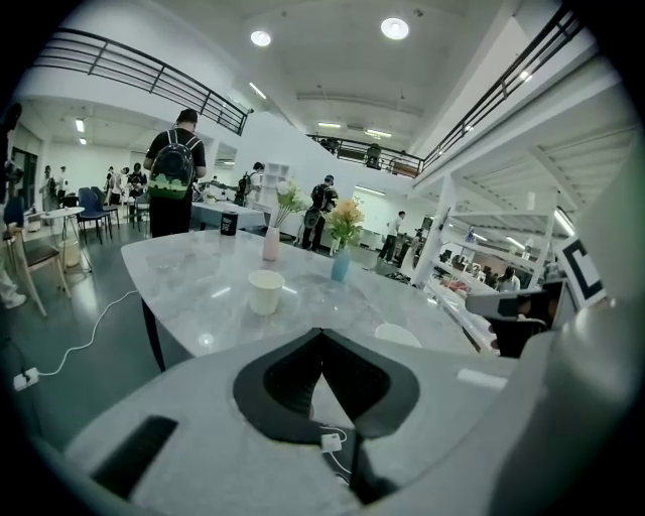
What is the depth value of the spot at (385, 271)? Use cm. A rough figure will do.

361 cm

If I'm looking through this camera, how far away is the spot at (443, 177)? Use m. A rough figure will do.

2.51 m

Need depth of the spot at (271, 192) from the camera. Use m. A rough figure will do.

3.76 m

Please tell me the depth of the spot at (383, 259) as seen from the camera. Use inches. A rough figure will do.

182 in

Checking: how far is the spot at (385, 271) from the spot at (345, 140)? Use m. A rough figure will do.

4.75 m

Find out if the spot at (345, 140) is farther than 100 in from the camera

yes

